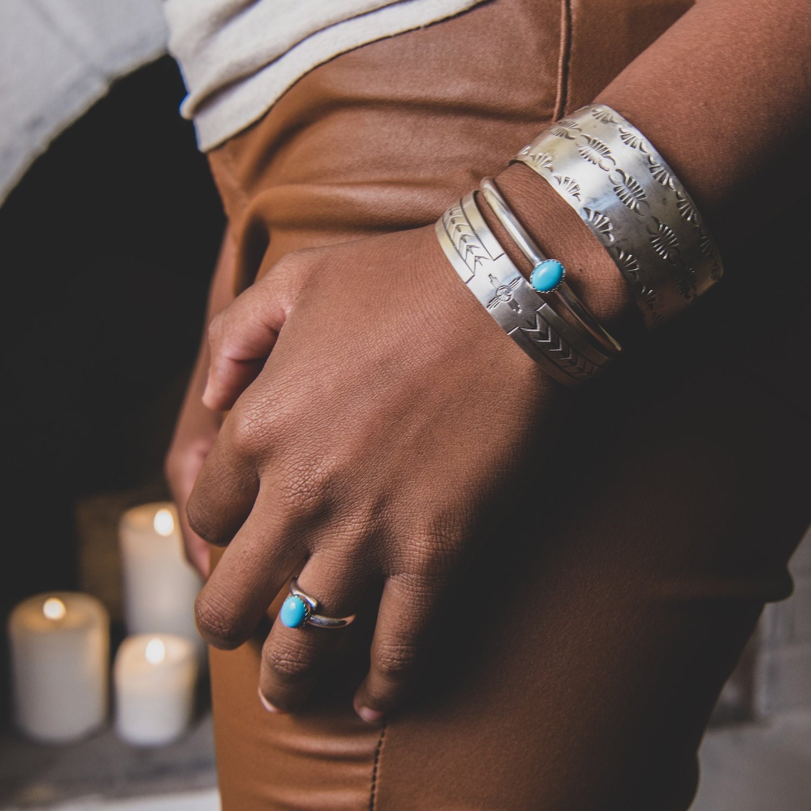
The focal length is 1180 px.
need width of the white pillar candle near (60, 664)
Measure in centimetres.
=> about 7 centimeters
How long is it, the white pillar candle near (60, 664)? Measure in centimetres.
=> about 11 centimeters
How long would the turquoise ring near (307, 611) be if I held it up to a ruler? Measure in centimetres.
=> about 2 centimeters
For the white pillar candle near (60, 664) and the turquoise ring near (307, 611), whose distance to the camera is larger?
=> the white pillar candle
